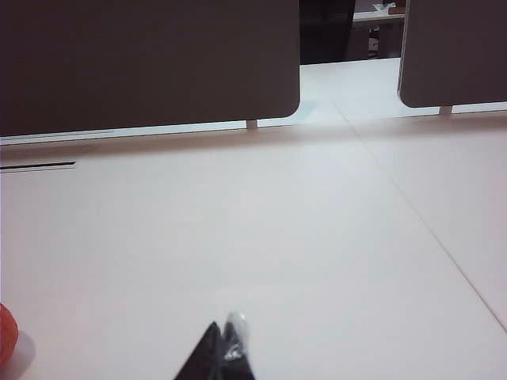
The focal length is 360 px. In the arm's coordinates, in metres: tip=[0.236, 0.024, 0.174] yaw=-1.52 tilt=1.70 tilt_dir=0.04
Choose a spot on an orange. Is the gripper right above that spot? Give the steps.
Orange: at (6, 336)
Going straight down, the gripper lands: below the picture
Offset right in the picture ≈ -0.188 m
Offset up in the picture ≈ 0.120 m
Picture right, in the arm's axes = (cos(yaw), sin(yaw)) = (cos(-1.52), sin(-1.52)) = (0.051, -0.999)
Picture up, in the arm's axes = (-sin(yaw), cos(yaw)) = (0.999, 0.051)
Move = offset right × picture right + offset up × picture up = -0.188 × (0.051, -0.999) + 0.120 × (0.999, 0.051) = (0.110, 0.194) m
New position = tip + move = (0.236, 0.024) + (0.110, 0.194) = (0.346, 0.218) m
Length of the move = √(0.110² + 0.194²) = 0.223 m
Lined up (within 0.02 m)? 0.223 ≥ 0.02, so no
